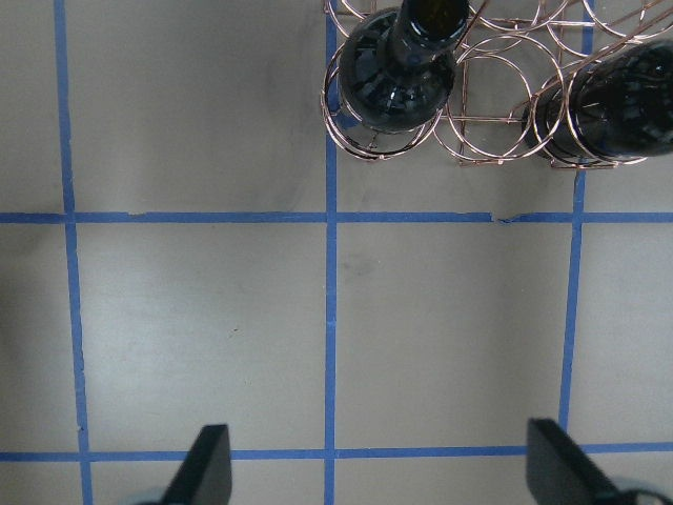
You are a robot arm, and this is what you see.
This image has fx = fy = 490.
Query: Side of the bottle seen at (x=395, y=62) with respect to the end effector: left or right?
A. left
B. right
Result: B. right
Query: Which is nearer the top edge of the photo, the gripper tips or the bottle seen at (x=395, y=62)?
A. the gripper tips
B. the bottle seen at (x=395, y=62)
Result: B. the bottle seen at (x=395, y=62)
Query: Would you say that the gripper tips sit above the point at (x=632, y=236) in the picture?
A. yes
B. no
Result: B. no
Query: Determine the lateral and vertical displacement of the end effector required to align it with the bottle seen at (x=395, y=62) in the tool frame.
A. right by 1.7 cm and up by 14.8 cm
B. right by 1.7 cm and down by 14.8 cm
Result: A. right by 1.7 cm and up by 14.8 cm
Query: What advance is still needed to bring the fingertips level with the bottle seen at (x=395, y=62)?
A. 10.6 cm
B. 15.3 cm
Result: A. 10.6 cm
